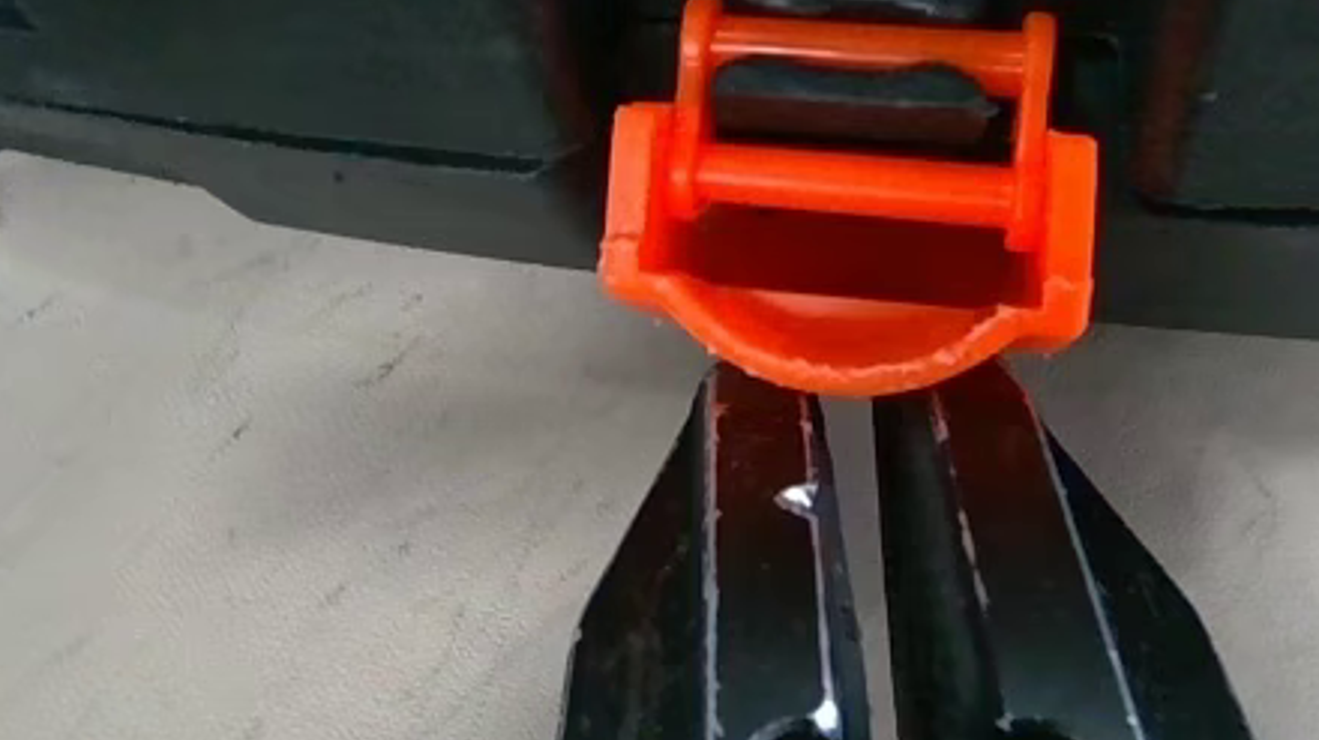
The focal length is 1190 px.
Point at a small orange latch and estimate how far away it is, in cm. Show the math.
Pixel: (849, 208)
Edge pixels: (606, 183), (1099, 214)
Apparent size = sqrt((1099 - 606)^2 + (214 - 183)^2) = 494 px
True size ≈ 2.8 cm
Depth = focal length * true size / apparent size = 1190 * 2.8 / 494 = 6.7 cm
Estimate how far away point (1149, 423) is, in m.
0.10
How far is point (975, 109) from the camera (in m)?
0.07
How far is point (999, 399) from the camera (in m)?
0.08
